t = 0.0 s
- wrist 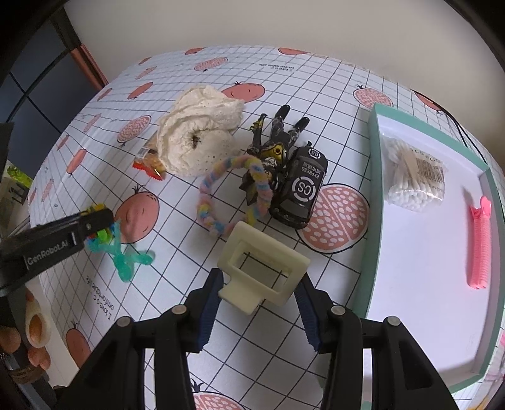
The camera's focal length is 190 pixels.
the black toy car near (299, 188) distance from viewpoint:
14 cm
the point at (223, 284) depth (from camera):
11 cm
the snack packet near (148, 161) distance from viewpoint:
18 cm
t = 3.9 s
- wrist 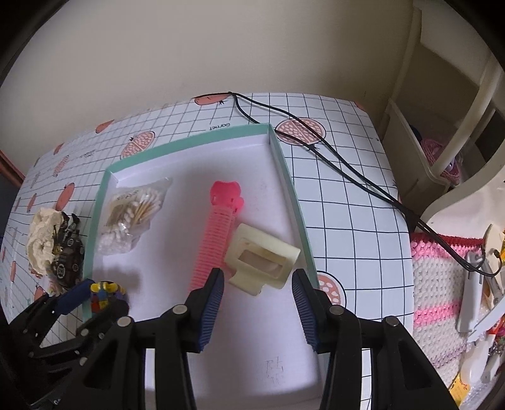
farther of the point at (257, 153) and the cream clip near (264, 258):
the point at (257, 153)
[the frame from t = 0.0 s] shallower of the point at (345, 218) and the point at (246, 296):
the point at (246, 296)
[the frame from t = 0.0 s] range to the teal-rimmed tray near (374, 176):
14 cm
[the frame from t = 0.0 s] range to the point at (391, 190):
13 cm
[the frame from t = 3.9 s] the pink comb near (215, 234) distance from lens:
16 cm
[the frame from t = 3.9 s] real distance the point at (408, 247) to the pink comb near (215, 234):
20 cm
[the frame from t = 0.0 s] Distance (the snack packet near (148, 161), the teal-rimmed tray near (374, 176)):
22 cm
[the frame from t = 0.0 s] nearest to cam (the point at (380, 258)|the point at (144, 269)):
the point at (380, 258)
